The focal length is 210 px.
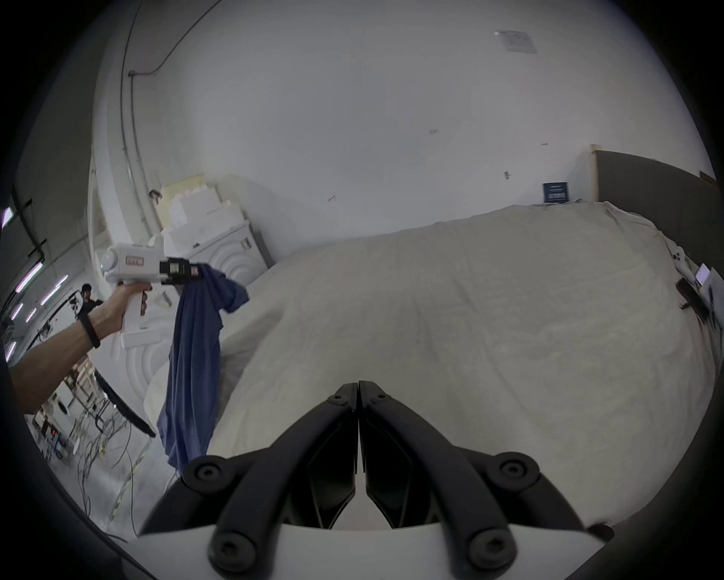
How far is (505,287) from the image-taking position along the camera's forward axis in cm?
42.4

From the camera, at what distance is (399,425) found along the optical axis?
6.6cm

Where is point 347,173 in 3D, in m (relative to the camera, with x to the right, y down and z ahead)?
(-0.083, -0.645, 1.075)

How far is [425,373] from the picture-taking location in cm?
32.8

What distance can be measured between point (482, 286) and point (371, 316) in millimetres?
276

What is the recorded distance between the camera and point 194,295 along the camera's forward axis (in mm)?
383

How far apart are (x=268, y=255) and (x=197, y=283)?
121.6cm

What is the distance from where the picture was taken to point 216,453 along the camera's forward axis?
0.271 m

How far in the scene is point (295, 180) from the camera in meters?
1.164

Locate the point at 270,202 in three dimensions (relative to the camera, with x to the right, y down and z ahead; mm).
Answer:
(-618, -590, 1289)

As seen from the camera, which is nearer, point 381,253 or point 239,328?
point 239,328

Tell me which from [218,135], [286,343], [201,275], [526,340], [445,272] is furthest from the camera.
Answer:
[218,135]

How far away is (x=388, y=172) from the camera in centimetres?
101.7

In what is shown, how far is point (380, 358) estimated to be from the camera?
1.272 ft

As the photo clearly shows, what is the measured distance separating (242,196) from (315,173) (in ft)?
2.081

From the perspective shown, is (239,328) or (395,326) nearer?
(395,326)

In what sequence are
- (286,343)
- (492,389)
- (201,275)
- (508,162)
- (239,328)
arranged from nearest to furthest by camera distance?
(492,389), (201,275), (286,343), (239,328), (508,162)

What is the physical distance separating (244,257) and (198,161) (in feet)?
3.406

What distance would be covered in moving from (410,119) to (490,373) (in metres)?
1.125

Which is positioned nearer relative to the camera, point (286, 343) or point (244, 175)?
point (286, 343)

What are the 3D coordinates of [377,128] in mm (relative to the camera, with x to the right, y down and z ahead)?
(79, -827, 899)

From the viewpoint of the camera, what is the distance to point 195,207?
0.945 metres

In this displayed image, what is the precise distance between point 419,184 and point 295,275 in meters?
0.774
